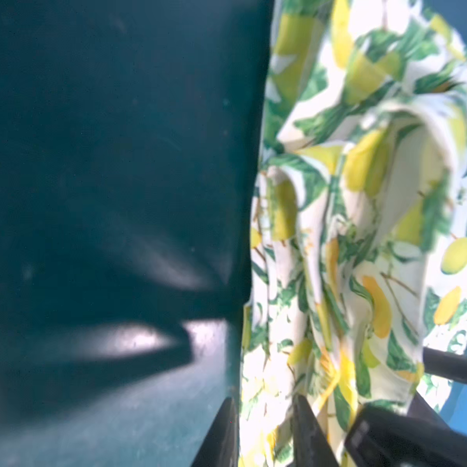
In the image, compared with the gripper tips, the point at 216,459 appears lower.
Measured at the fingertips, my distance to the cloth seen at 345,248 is 56 mm.
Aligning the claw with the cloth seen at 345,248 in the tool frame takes 28 mm to the right and 44 mm up.
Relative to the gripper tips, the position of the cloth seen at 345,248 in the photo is higher.
